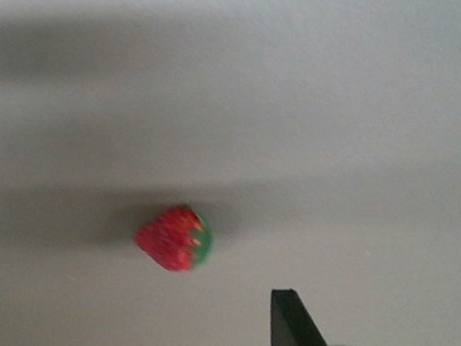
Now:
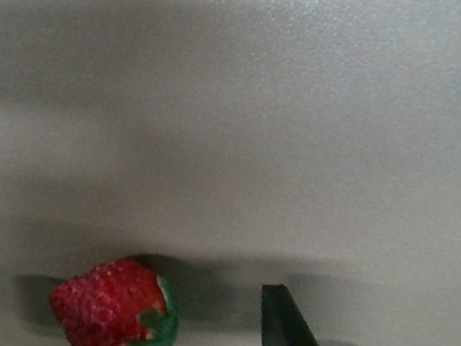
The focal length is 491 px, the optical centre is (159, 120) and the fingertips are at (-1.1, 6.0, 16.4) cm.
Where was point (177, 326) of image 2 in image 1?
[212, 235]
